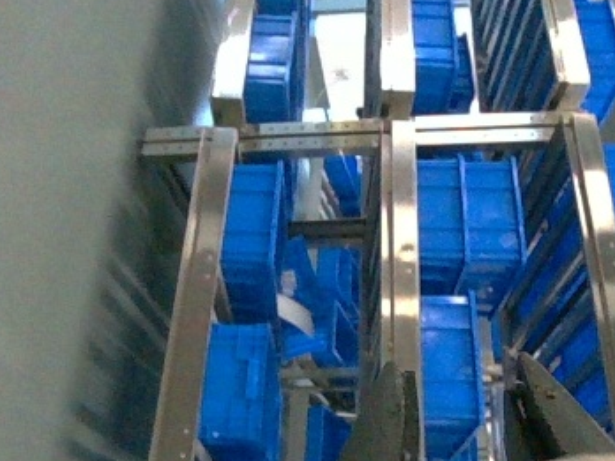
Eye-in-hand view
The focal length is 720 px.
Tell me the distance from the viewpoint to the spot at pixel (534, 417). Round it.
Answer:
4 inches
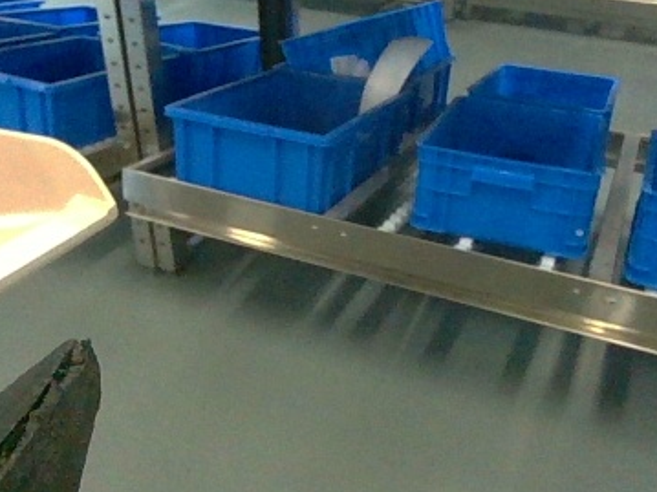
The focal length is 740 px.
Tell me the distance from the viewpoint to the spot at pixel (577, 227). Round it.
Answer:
50 inches
